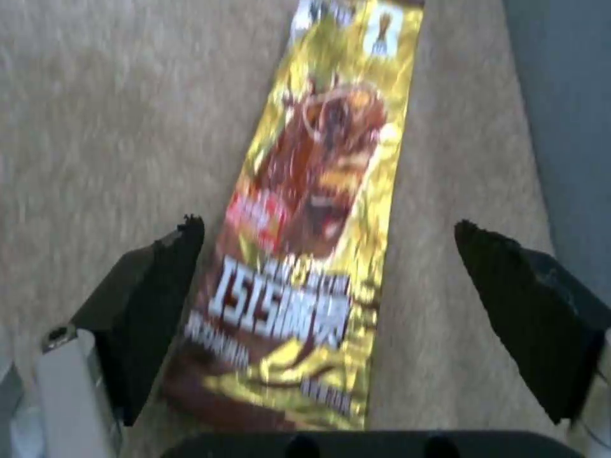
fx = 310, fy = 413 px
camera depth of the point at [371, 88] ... 0.15 m
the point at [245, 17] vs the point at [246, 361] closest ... the point at [246, 361]
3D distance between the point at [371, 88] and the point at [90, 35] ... 0.12 m
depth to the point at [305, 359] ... 0.11 m
